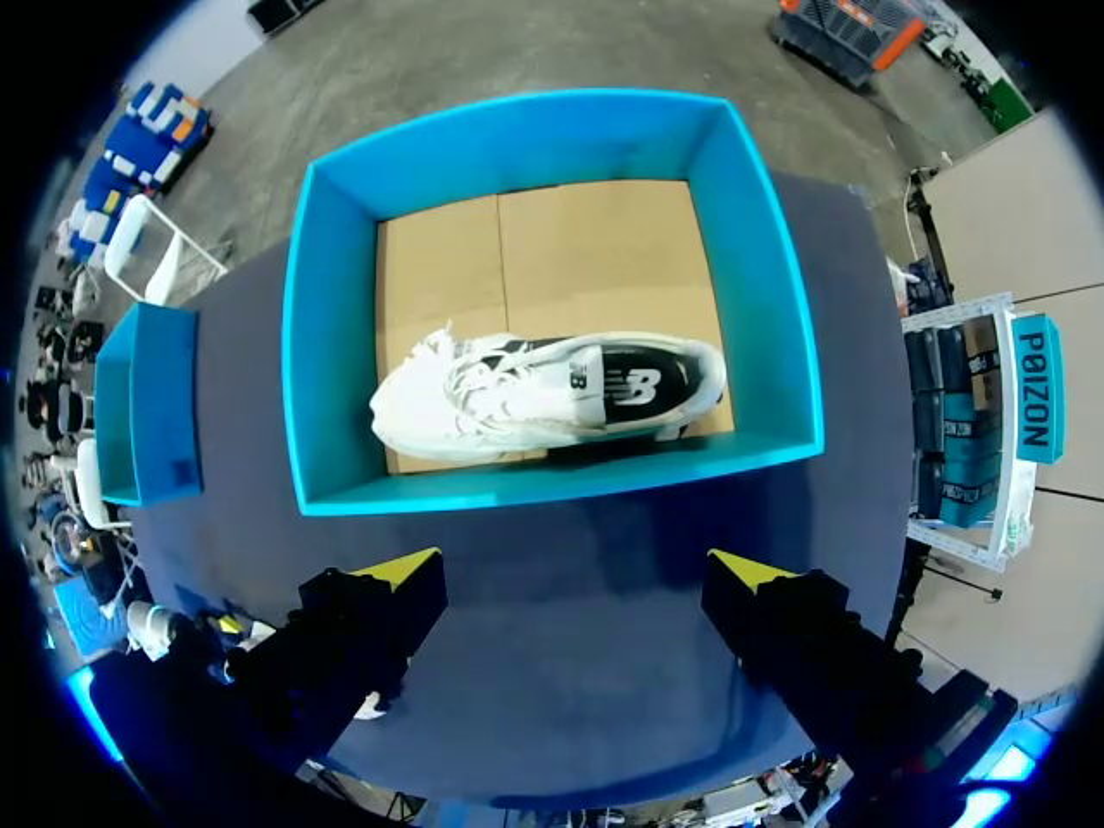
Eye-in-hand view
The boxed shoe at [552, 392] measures 76 millimeters across.
